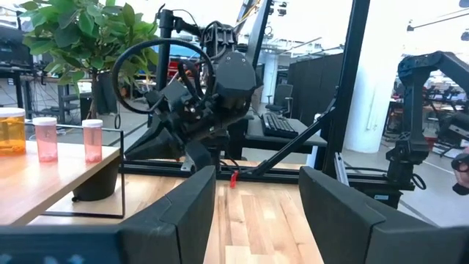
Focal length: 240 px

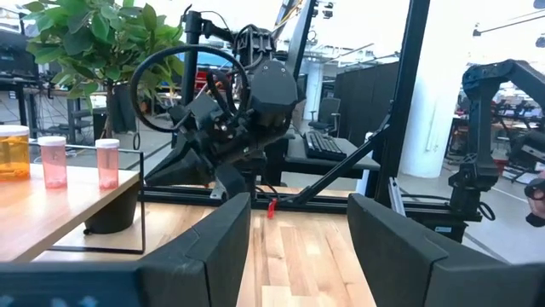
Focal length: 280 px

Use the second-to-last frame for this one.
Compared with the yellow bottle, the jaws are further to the right in the image.
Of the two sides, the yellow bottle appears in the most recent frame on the left.
